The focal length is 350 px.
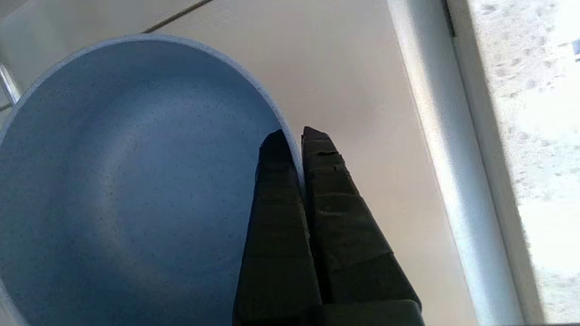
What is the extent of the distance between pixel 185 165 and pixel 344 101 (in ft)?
0.381

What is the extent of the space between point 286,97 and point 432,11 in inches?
3.91

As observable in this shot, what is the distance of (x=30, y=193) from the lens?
13.6 centimetres

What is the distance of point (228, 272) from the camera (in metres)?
0.170

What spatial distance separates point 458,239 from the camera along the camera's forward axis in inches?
9.60

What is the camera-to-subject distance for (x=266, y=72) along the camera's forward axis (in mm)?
233

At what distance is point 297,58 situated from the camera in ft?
0.749

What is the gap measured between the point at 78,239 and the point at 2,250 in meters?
0.031

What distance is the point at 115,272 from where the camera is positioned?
15.7 cm

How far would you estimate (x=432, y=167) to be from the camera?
23.3 centimetres

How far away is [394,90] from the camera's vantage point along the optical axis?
22.2 cm

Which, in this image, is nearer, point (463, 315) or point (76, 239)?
point (76, 239)

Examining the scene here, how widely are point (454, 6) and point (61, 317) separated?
0.234 meters

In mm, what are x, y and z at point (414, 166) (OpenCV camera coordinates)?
(81, 2, 236)

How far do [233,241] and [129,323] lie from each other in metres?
0.056

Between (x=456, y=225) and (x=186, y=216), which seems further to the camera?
(x=456, y=225)

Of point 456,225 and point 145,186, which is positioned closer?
point 145,186

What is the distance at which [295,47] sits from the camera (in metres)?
0.226

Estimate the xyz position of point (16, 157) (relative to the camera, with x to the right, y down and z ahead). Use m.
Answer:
(-0.106, -0.002, 0.128)

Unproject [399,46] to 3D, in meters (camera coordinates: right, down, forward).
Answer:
(0.065, -0.070, 0.211)

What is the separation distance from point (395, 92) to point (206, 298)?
163 mm
